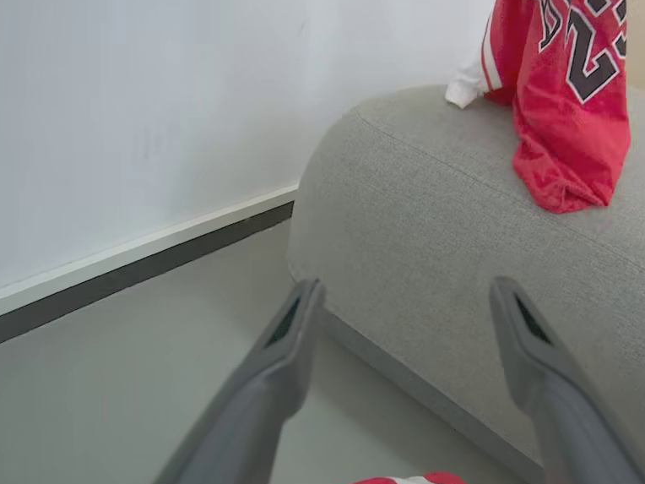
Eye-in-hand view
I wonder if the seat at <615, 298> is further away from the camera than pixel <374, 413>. No
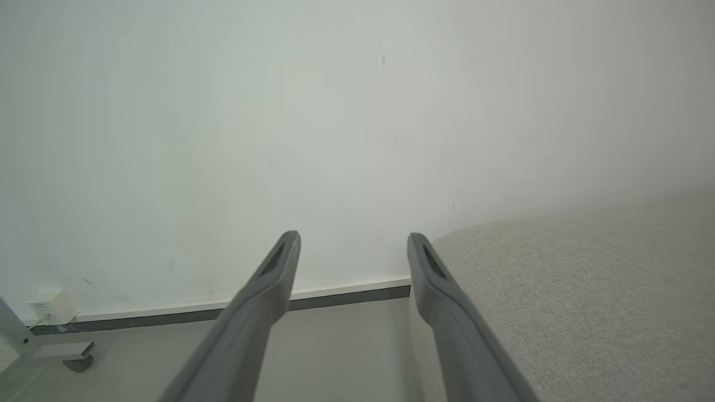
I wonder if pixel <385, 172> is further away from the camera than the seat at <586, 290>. Yes
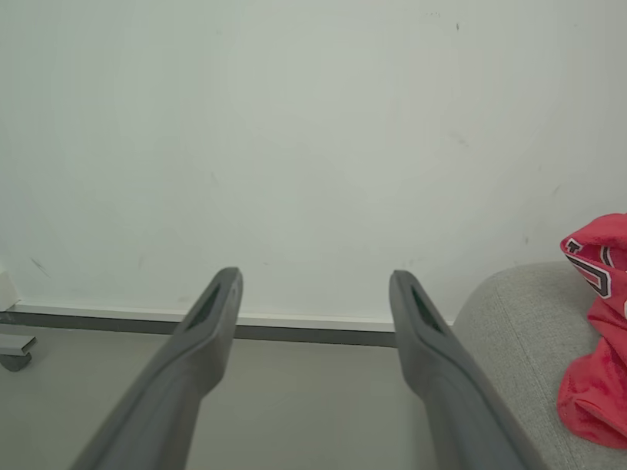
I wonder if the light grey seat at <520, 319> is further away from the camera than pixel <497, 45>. No
